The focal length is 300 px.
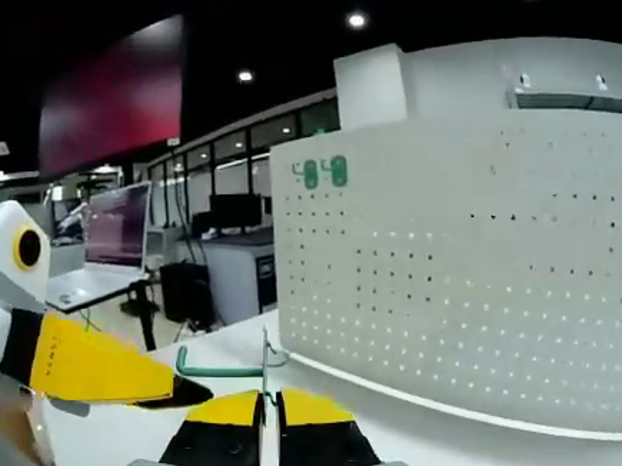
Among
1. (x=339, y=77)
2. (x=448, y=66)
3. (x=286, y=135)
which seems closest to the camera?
(x=448, y=66)

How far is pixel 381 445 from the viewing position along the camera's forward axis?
282 millimetres

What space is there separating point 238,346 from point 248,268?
184.4 cm

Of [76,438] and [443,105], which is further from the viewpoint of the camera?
[443,105]

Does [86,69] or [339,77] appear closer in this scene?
[86,69]

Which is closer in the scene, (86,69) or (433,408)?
(433,408)

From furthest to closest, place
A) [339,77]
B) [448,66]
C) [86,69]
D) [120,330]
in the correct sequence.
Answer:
[339,77], [448,66], [120,330], [86,69]

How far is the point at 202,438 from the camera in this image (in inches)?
2.46

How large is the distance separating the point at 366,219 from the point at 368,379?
237 millimetres

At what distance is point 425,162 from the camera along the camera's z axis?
1.107 ft

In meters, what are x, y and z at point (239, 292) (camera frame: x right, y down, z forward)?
(-0.594, 0.498, 2.449)

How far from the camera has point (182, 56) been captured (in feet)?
1.783

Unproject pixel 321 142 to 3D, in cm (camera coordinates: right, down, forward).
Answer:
(1.7, -13.3, 43.1)

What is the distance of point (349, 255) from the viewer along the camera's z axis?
42.1cm

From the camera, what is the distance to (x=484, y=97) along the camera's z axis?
2.195 metres

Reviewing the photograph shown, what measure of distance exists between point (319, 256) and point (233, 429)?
387 mm

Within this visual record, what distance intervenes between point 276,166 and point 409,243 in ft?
0.833

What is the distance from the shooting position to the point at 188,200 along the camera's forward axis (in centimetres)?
544.1

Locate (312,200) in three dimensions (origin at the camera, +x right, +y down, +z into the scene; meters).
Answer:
(0.003, -0.048, 0.454)

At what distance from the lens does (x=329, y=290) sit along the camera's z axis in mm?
449

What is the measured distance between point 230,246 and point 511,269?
235.9 cm

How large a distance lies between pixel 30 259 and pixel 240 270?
2352 millimetres

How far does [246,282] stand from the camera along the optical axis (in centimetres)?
238.8
